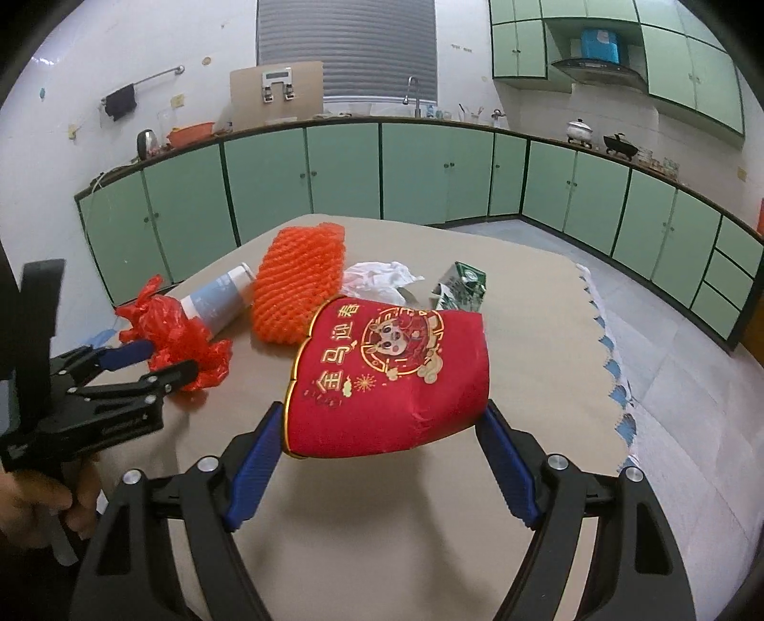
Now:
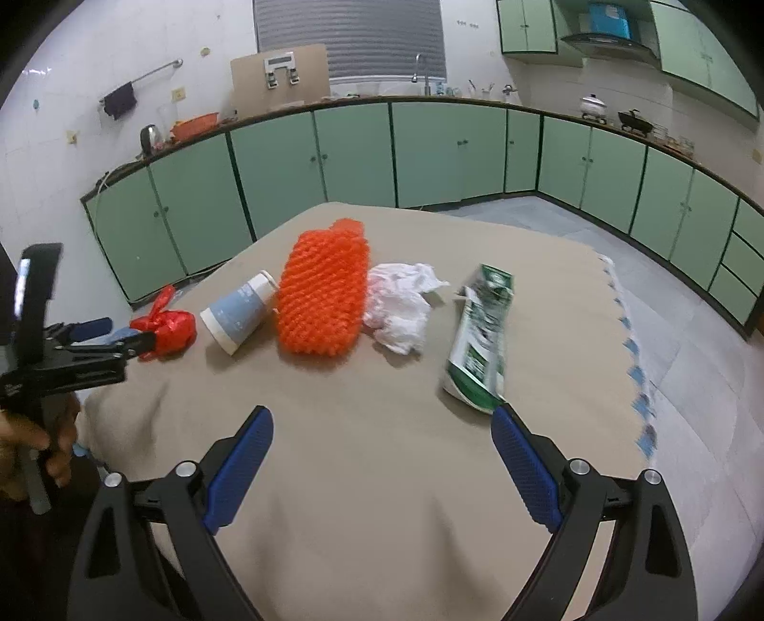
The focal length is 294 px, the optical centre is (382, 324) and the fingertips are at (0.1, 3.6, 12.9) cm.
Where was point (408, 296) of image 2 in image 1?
[385, 289]
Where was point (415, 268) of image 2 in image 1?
[391, 266]
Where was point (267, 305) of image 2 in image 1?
[243, 296]
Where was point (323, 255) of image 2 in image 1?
[301, 250]
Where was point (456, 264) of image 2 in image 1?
[433, 265]
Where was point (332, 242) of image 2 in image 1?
[310, 239]
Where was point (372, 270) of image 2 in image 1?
[349, 269]
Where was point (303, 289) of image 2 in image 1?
[280, 281]
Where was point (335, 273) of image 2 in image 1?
[311, 267]
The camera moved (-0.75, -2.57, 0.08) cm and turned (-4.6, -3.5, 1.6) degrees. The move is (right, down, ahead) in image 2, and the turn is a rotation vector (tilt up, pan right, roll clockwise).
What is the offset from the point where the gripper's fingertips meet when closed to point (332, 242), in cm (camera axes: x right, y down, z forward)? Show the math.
In image 1: (310, 239)
Lens distortion: too large to triangulate
Depth ≈ 24.4 cm
Right of the camera ≈ -4.3 cm
Down from the camera ≈ -7.0 cm
From the fingertips = (right, down, depth) − fingertips = (-4.3, -7.0, 24.4) − (0.1, 3.6, 12.9) = (-4.4, -10.6, 11.5) cm
Would the fingertips close on that exact spot? no
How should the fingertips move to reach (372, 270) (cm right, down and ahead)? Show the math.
In image 1: (349, 269)
Lens distortion: small
Corrected for the turn = (349, 269) rotated by (4.6, 3.5, -1.6) degrees = (365, 245)
Parallax in y = 245 − 270 = -25 px
Pixels from centre = 245 − 324 = -79 px
Depth = (focal length × move down − pixels from centre × move ahead) ÷ parallax = (294 × (-2.57) − (-79) × 0.08) ÷ (-25) = (-755.58 − (-6.32)) ÷ (-25) = -749.26 ÷ (-25) = 30.0 cm
Right of the camera = (x − centre x) × depth ÷ focal length = (372 − 382) × 30.0 ÷ 294 = -1.0 cm
Down from the camera = (y − centre y) × depth ÷ focal length = (270 − 324) × 30.0 ÷ 294 = -5.5 cm
From the fingertips = (right, down, depth) − fingertips = (-1.0, -5.5, 30.0) − (0.1, 3.6, 12.9) = (-1.1, -9.1, 17.1) cm
Would the fingertips close on that exact spot? no
